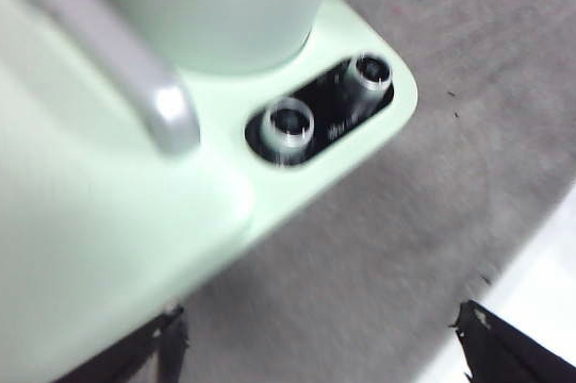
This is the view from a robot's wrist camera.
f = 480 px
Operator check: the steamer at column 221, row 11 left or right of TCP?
left
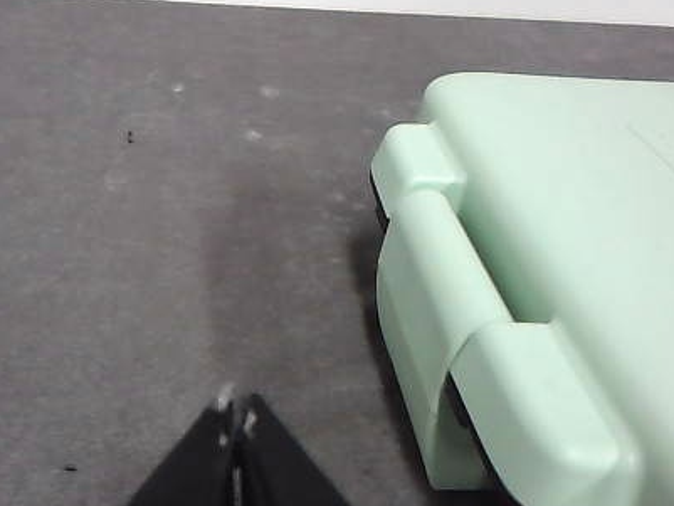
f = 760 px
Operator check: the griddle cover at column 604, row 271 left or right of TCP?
right
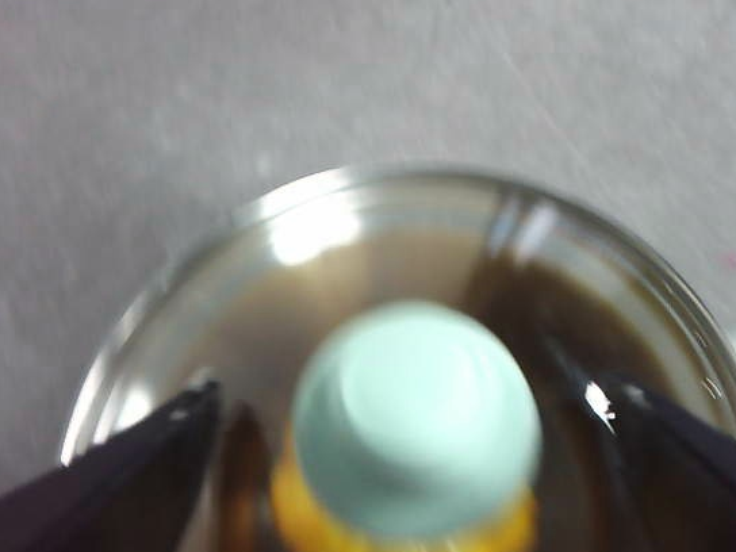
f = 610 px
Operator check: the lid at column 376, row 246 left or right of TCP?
left
